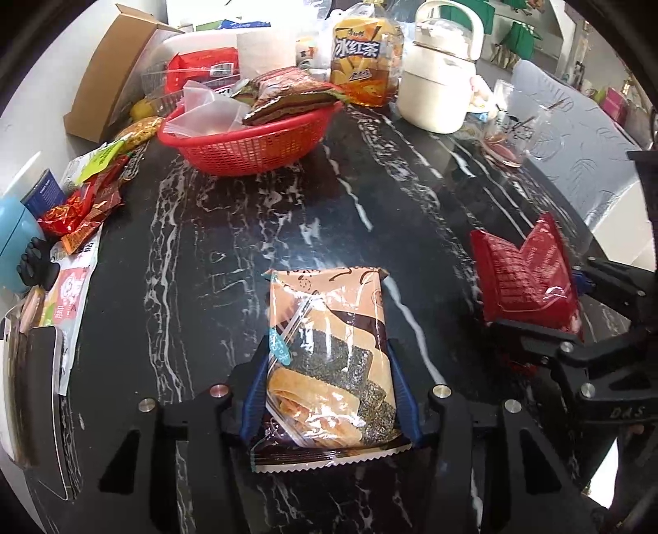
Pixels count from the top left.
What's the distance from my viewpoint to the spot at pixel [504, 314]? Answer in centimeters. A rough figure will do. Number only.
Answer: 11
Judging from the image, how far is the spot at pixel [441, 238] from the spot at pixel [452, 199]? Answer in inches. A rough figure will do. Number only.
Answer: 2
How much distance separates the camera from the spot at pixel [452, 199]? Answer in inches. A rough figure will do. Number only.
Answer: 8
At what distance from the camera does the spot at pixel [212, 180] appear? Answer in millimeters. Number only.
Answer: 203
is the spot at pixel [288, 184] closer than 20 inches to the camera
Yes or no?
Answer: Yes.
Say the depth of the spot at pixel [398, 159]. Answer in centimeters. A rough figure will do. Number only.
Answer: 23
